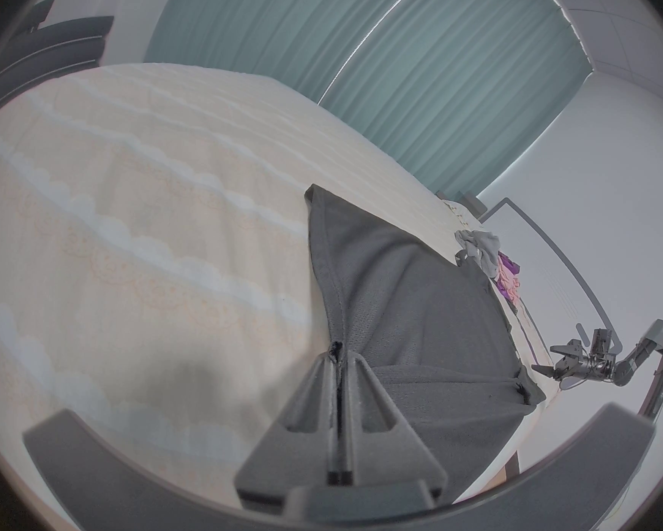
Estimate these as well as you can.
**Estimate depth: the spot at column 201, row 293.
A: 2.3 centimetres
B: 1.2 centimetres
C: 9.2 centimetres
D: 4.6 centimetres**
C: 9.2 centimetres

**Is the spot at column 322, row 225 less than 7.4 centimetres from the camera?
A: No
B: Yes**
A: No

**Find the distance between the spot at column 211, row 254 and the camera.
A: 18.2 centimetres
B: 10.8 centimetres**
B: 10.8 centimetres

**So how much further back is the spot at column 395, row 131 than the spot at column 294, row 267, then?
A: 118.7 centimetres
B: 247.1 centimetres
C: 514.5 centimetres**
A: 118.7 centimetres

